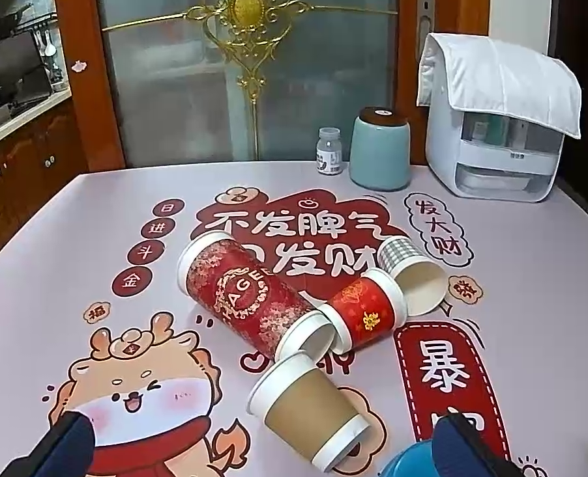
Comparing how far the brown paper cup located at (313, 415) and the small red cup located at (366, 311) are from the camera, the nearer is the brown paper cup.
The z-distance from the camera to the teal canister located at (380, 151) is 26.8 inches.
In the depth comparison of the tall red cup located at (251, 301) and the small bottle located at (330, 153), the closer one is the tall red cup.
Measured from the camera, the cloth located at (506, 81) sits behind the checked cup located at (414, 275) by 5.6 inches.
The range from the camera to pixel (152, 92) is 31.4 inches.
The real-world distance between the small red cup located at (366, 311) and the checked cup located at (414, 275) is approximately 3.5 inches.
